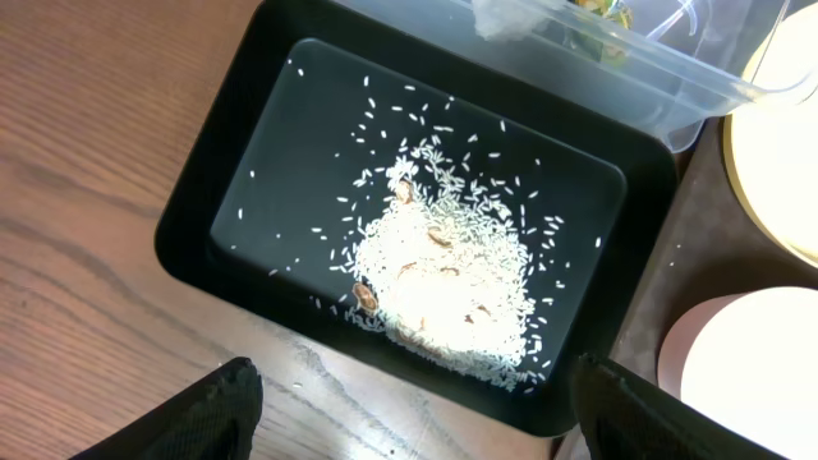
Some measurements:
* **gap fingertips the black tray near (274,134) (cm):** 23
